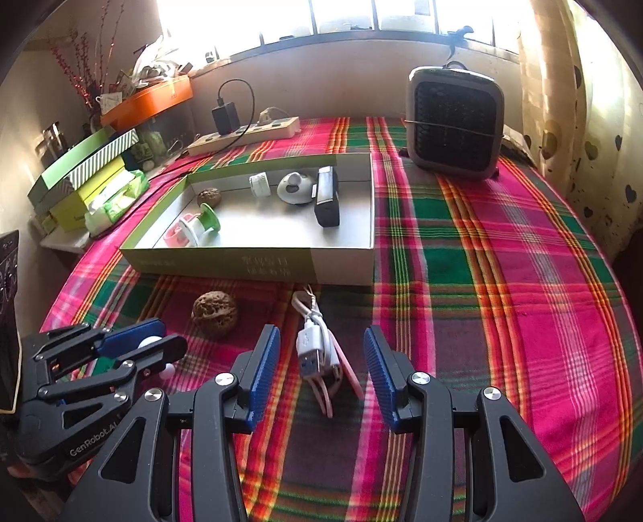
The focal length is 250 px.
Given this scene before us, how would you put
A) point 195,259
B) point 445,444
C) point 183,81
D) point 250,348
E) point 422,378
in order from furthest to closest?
point 183,81
point 195,259
point 250,348
point 422,378
point 445,444

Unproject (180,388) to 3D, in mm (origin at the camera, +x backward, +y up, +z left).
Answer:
(-132, -79, 92)

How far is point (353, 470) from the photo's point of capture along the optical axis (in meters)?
0.092

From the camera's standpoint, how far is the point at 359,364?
0.132m

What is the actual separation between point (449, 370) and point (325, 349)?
2.94 inches

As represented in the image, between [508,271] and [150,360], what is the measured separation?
0.847 ft

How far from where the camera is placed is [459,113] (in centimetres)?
19.5

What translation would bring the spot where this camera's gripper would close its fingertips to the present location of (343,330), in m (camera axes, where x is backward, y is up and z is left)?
(-0.019, -0.001, -0.014)

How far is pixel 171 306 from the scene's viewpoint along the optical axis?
0.179 meters

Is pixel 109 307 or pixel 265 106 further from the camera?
pixel 265 106

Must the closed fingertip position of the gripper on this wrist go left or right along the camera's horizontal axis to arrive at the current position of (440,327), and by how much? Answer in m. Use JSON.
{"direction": "right", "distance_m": 0.074}

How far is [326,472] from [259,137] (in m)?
0.501

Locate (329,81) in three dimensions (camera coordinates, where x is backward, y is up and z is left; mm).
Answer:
(-452, 436, -22)

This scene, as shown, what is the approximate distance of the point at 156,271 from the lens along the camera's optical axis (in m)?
0.203

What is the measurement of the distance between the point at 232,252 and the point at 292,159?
145 millimetres

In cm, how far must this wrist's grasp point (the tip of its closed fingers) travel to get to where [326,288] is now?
4.8

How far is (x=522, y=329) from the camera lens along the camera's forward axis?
0.123 m

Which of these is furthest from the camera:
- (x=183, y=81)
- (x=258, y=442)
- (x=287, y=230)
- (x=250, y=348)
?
(x=183, y=81)

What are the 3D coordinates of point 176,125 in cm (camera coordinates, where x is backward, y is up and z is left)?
(-51.0, 39.6, 39.2)

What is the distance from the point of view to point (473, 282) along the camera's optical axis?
155 mm

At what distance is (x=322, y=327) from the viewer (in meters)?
0.122

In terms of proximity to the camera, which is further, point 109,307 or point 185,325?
point 109,307

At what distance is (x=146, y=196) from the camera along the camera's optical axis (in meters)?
0.362

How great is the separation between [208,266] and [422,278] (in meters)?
0.161

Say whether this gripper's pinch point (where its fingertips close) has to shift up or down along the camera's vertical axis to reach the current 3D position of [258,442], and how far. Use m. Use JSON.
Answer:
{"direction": "down", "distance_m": 0.057}

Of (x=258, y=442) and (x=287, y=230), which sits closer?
(x=258, y=442)

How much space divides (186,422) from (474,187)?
1.053 ft
